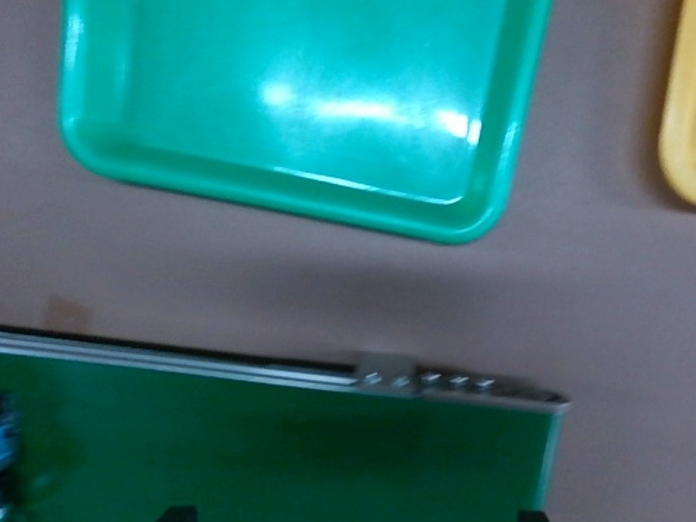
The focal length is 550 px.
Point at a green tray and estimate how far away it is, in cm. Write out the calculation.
Location: (348, 105)
Edge pixels: (59, 115), (525, 115)
Span in the image = 525 - 59 = 466 px
Real span ≈ 25.6 cm
Depth = focal length * real span / span in the image = 550 * 25.6 / 466 = 30.2 cm
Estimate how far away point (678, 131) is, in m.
0.30
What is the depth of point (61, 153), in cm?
32.5
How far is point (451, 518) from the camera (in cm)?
30.0
